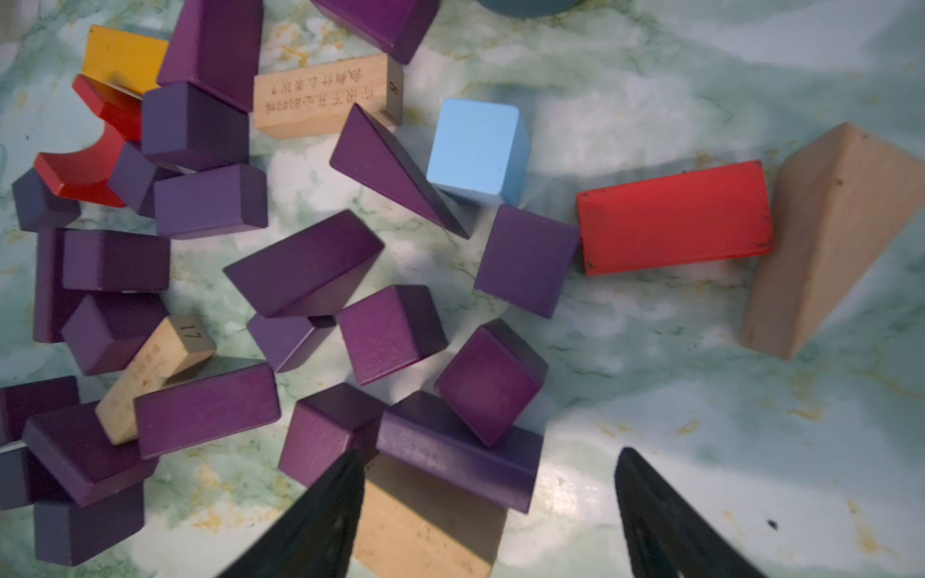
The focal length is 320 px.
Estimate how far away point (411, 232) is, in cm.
15.5
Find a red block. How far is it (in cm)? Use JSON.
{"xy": [692, 217], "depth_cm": 11.5}
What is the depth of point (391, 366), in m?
0.125
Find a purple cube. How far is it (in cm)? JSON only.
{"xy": [390, 326], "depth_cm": 12.6}
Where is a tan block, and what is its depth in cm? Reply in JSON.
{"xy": [303, 99], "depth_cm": 15.5}
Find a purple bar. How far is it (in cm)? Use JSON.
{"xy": [191, 414], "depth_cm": 16.1}
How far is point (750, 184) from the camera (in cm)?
11.0
